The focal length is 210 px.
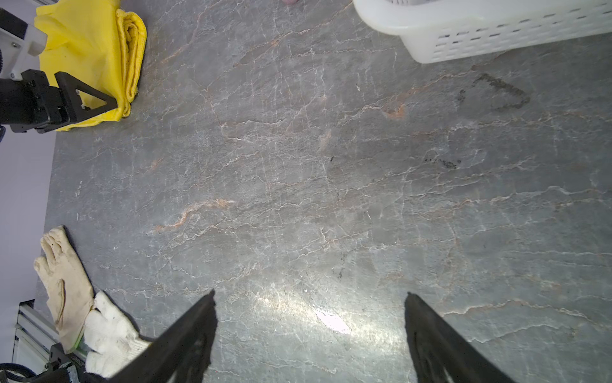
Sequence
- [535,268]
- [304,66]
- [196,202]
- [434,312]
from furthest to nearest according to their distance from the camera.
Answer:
[196,202]
[304,66]
[535,268]
[434,312]

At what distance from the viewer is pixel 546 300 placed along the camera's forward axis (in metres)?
0.160

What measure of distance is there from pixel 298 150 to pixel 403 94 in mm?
120

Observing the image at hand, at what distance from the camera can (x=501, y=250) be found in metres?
0.172

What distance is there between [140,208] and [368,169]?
375mm

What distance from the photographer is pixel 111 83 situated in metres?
0.362

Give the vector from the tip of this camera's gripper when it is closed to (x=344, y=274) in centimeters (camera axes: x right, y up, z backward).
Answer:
(3.8, -3.2, -12.4)

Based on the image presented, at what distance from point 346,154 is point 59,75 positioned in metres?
0.409

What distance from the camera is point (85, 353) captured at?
1.317 feet

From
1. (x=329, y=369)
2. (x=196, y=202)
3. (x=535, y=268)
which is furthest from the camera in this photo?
(x=196, y=202)

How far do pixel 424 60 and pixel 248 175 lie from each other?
220mm

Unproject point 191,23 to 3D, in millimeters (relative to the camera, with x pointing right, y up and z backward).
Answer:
(-185, 245, -344)

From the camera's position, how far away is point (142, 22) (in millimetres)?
379

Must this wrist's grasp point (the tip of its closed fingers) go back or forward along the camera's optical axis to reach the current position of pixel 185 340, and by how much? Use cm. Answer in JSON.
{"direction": "back", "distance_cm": 1.9}

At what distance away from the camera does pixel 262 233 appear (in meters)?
0.262

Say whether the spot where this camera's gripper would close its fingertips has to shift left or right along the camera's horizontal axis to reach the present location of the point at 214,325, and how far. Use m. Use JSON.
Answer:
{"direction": "left", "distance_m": 0.043}

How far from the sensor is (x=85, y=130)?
45.7 cm

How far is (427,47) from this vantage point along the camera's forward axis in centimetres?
16.5

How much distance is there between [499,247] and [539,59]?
14.3cm

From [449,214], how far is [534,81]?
118 millimetres

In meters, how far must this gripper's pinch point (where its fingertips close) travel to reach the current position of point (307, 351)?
0.175

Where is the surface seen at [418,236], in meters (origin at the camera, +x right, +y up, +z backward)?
(0.102, -0.042, -0.196)

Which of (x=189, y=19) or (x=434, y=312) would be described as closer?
(x=434, y=312)

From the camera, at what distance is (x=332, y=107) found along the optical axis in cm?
23.8

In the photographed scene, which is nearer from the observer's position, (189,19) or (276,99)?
(276,99)

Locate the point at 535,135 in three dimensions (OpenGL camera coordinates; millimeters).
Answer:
(181, 38, -168)

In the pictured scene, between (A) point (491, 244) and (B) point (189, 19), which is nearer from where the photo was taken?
(A) point (491, 244)
